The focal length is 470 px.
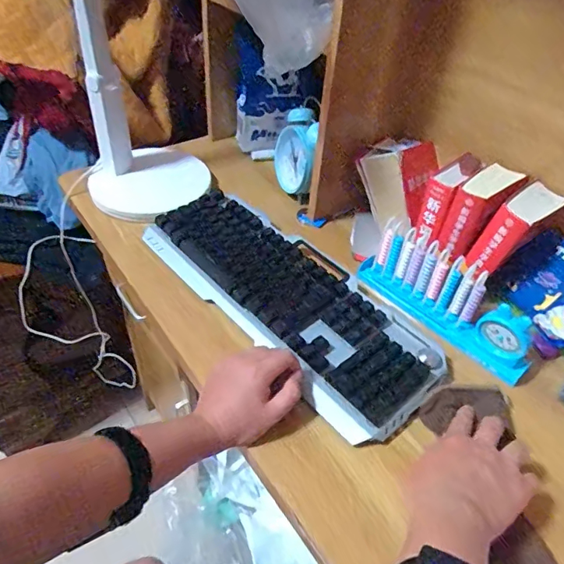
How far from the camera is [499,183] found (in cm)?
59.1

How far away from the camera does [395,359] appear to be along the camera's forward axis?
1.719 ft

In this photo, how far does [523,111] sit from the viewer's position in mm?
648

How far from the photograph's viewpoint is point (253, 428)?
463 mm

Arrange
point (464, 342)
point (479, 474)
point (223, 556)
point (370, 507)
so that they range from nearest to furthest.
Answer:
point (479, 474) < point (370, 507) < point (464, 342) < point (223, 556)

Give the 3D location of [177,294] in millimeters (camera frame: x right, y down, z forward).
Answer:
(-211, 24, 950)

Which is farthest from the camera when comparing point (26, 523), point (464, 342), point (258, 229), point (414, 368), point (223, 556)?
point (223, 556)

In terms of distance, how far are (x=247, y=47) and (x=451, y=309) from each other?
535 mm

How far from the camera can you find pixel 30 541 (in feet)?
1.057

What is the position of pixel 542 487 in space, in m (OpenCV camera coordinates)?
(0.256, 0.202, 0.464)

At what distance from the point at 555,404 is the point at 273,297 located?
342 millimetres

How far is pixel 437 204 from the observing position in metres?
0.609

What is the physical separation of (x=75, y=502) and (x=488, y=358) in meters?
0.464

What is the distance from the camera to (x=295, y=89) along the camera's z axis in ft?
2.624

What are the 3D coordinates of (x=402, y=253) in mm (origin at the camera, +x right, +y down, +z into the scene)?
(158, -37, 618)

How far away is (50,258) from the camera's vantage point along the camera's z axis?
89.4 centimetres

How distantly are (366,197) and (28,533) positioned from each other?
1.938 ft

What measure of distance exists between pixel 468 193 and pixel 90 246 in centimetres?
67.8

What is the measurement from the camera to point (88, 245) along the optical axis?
35.39 inches

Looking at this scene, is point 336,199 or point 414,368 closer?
point 414,368

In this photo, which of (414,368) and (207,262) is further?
(207,262)

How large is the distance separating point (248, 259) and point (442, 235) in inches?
10.09
